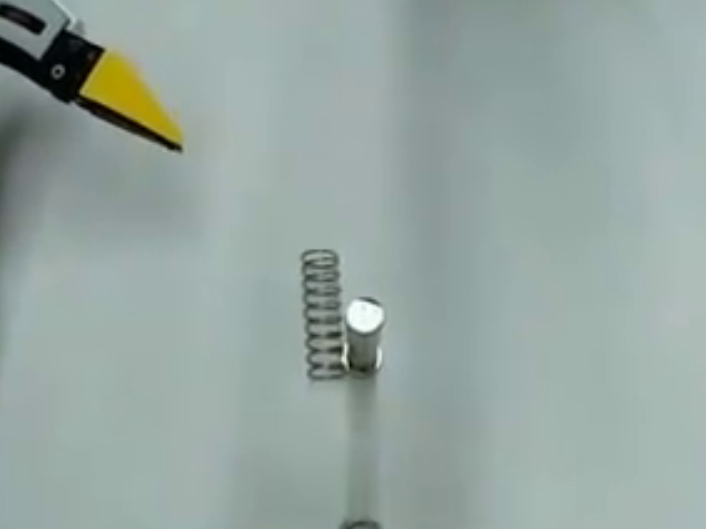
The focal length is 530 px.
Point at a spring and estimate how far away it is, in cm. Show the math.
Position in the image: (320, 265)
Opposite edges: (319, 250), (326, 379)
Size in the image = √((326 - 319)² + (379 - 250)²) = 129 px
Actual size ≈ 5.6 cm
Distance = focal length · actual size / size in the image = 530 · 5.6 / 129 = 23.0 cm
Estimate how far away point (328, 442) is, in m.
0.204
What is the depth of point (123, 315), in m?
0.217
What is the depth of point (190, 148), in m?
0.242
